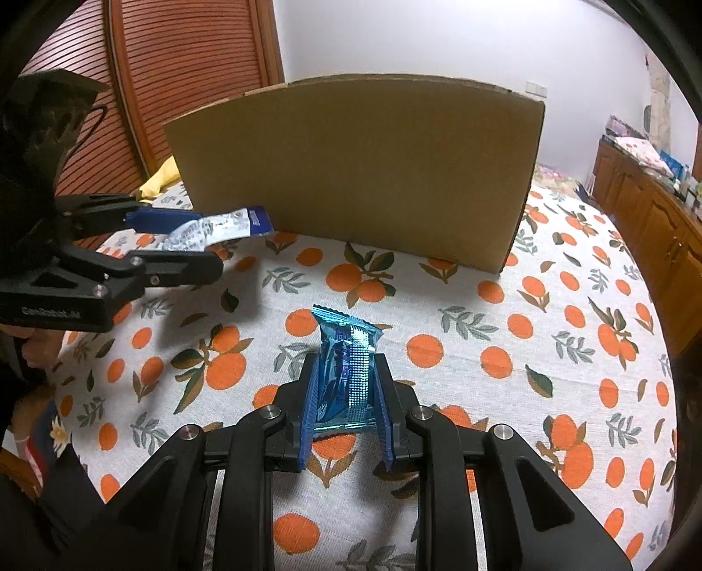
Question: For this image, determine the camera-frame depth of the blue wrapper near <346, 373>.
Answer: Its depth is about 109 millimetres.

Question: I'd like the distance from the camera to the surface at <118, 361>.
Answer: That's 148 millimetres.

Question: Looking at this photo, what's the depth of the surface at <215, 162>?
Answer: Roughly 197 millimetres from the viewpoint.

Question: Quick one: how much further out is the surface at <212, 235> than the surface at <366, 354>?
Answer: by 26 millimetres

